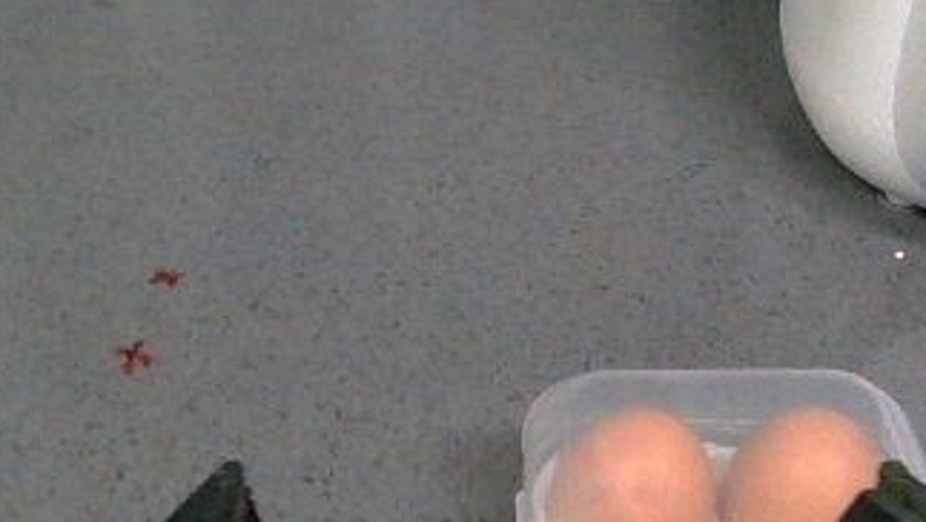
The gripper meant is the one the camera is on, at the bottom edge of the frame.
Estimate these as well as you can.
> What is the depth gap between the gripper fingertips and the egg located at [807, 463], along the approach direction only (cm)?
About 14.1cm along the axis.
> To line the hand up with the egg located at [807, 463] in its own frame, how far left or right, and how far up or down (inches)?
Shift 3.2in to the right and 4.5in down.
